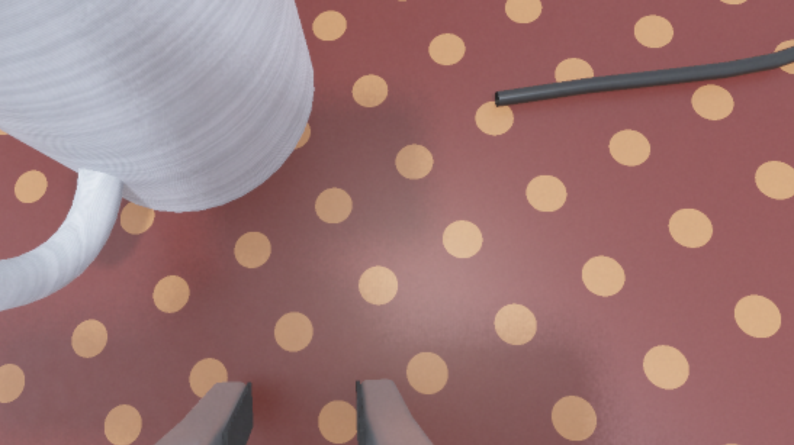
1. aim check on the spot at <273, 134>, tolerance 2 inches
No
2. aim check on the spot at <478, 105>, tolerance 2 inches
No
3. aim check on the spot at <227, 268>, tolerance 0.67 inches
No
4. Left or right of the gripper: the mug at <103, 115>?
Left
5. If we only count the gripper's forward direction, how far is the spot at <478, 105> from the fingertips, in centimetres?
2.8 centimetres
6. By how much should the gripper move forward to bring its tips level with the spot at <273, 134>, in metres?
0.015 metres
